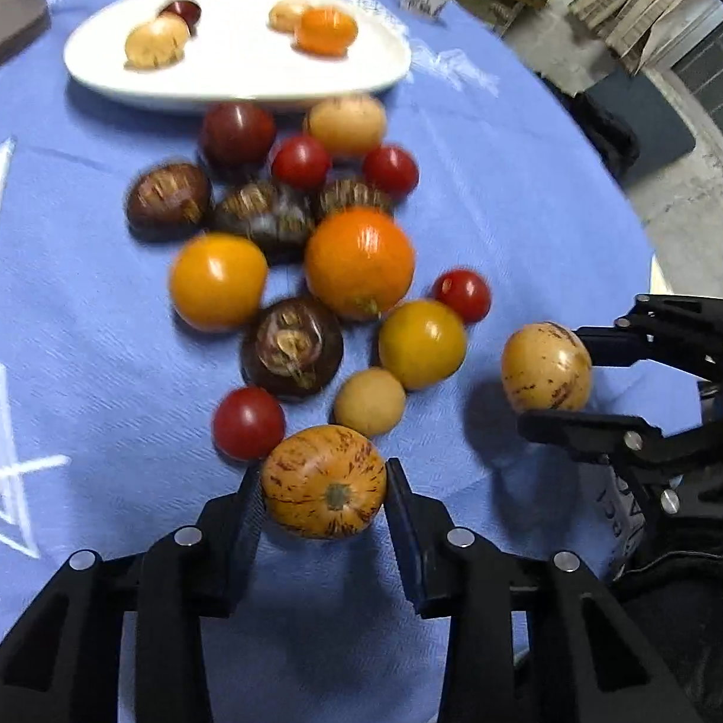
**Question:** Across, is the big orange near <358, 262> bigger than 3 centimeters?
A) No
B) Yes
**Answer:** B

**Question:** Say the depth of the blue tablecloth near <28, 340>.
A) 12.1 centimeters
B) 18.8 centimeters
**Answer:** A

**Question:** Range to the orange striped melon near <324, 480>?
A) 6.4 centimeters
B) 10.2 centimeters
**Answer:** B

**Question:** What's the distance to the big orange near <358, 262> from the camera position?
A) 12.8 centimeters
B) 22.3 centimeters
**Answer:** A

